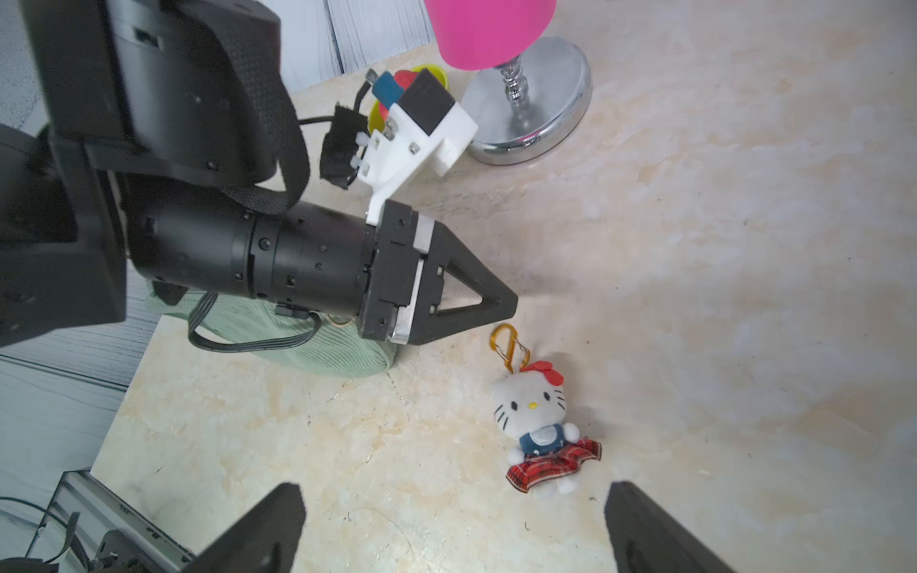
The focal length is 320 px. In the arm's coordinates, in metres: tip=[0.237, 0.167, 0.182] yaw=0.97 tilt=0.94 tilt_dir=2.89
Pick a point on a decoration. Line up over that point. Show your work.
Decoration: at (538, 421)
Spot straight below the gripper: (543, 466)
Error right in the picture ≈ 0.000 m
Error up in the picture ≈ 0.025 m
Picture right, in the arm's axes = (cos(yaw), sin(yaw)) = (cos(0.97), sin(0.97)) = (0.565, 0.825)
Picture up, in the arm's axes = (-sin(yaw), cos(yaw)) = (-0.825, 0.565)
Move = error right × picture right + error up × picture up = 0.000 × (0.565, 0.825) + 0.025 × (-0.825, 0.565) = (-0.021, 0.014) m
Target = tip + move = (0.237, 0.167) + (-0.021, 0.014) = (0.216, 0.181) m
Distance to move = √((-0.021)² + 0.014²) = 0.025 m
Lined up before moving (within 0.02 m)? 0.025 ≥ 0.02, so no
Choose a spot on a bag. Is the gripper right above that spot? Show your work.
Bag: at (335, 356)
Spot straight below the gripper: (543, 466)
Error right in the picture ≈ -0.175 m
Error up in the picture ≈ 0.080 m
Picture right, in the arm's axes = (cos(yaw), sin(yaw)) = (cos(0.97), sin(0.97)) = (0.565, 0.825)
Picture up, in the arm's axes = (-sin(yaw), cos(yaw)) = (-0.825, 0.565)
Move = error right × picture right + error up × picture up = -0.175 × (0.565, 0.825) + 0.080 × (-0.825, 0.565) = (-0.165, -0.099) m
Target = tip + move = (0.237, 0.167) + (-0.165, -0.099) = (0.072, 0.068) m
Distance to move = √((-0.165)² + (-0.099)²) = 0.192 m
Lined up (within 0.02 m)? 0.192 ≥ 0.02, so no
